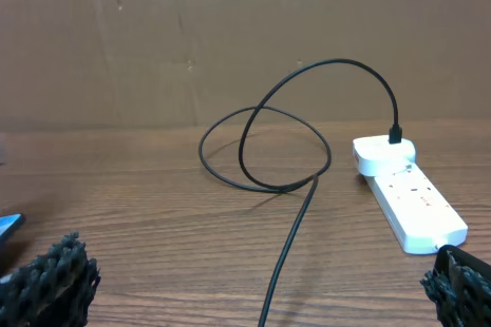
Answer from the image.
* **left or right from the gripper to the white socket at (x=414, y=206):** Right
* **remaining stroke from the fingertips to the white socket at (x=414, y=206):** 212 millimetres
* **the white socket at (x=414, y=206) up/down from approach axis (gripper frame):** Down: 136 millimetres
